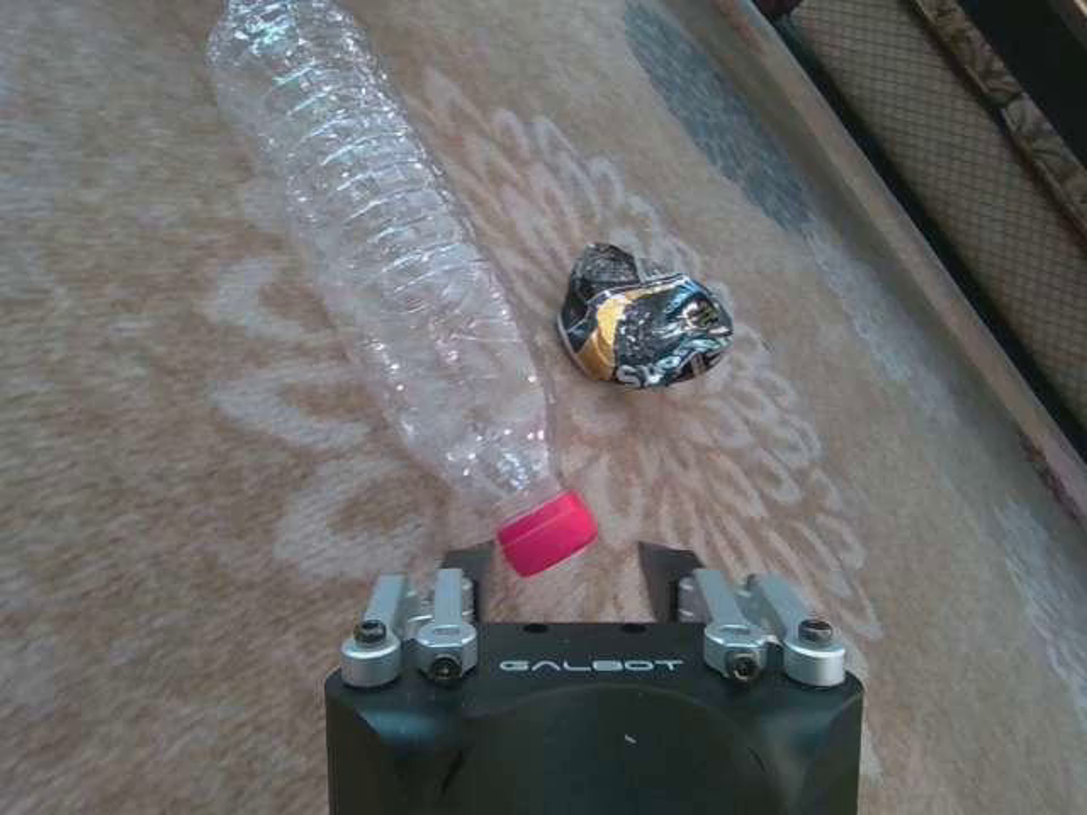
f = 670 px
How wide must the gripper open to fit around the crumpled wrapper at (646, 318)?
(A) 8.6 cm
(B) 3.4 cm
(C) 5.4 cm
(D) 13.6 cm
A
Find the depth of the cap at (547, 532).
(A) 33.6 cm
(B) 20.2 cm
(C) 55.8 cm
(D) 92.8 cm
B
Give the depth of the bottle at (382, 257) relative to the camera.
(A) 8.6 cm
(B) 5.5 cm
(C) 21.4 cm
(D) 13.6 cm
C
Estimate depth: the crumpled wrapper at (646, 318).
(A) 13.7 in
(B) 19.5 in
A
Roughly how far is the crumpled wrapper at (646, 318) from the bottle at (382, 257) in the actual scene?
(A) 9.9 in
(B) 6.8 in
B
